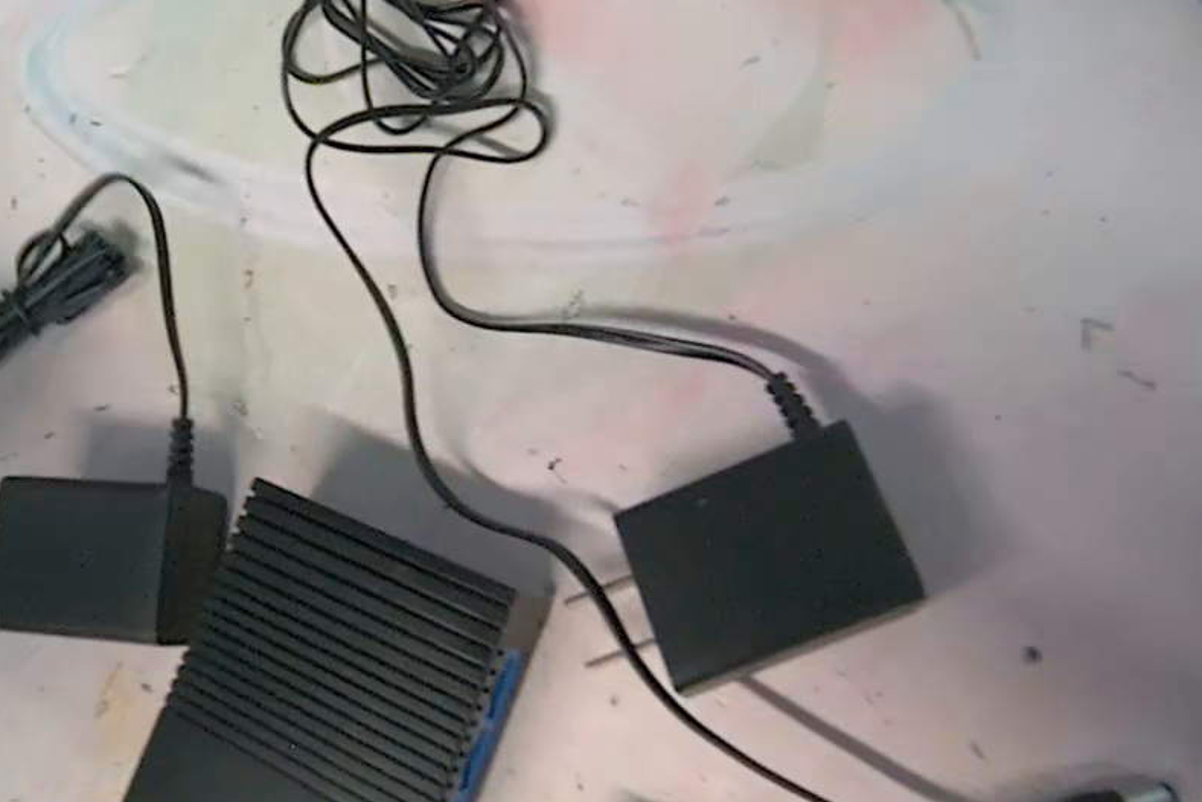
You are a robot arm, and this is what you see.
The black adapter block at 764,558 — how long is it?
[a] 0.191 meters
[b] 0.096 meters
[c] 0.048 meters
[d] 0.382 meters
c

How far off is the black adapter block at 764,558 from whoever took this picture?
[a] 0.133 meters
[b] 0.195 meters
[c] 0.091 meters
b

